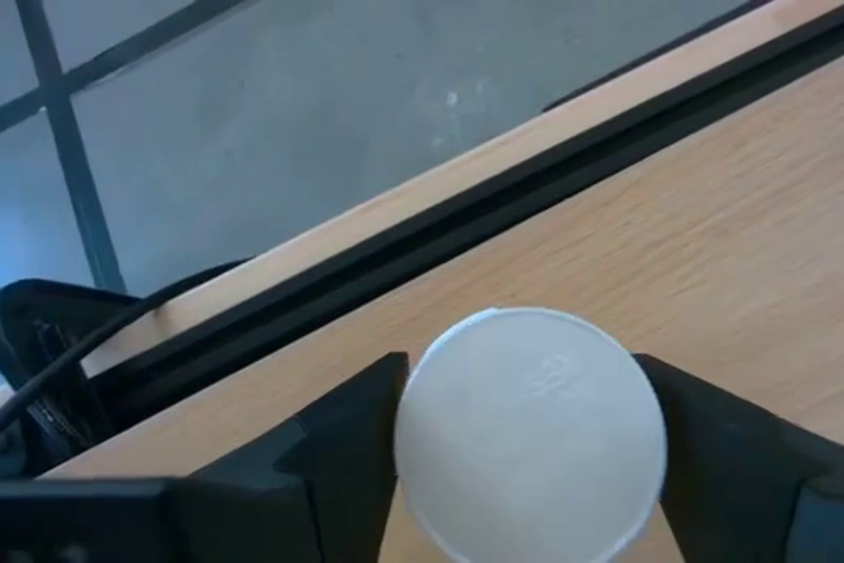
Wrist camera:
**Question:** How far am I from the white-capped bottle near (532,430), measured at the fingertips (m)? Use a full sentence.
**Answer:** Measured at the fingertips, my distance to the white-capped bottle near (532,430) is 0.029 m.

